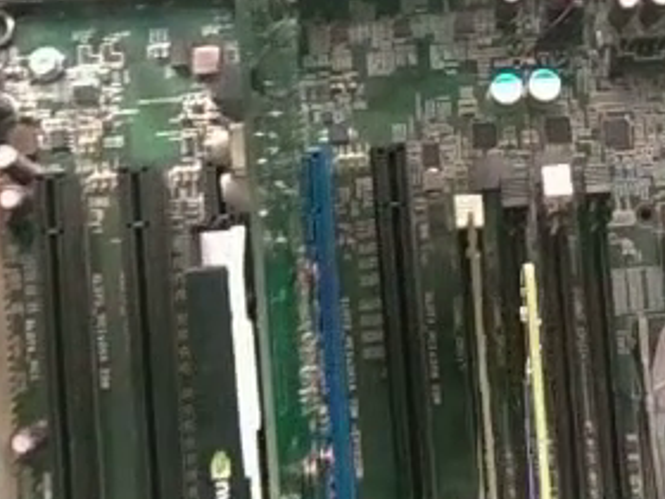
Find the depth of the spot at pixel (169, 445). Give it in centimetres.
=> around 23.6 centimetres
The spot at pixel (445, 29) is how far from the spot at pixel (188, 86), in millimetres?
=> around 66 millimetres
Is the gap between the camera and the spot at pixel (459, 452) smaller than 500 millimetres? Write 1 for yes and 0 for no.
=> 1
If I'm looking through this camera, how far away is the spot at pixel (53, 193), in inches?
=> around 9.4 inches
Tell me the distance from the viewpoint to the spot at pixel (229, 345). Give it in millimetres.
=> around 169 millimetres
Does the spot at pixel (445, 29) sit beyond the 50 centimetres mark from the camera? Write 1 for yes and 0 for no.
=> 0
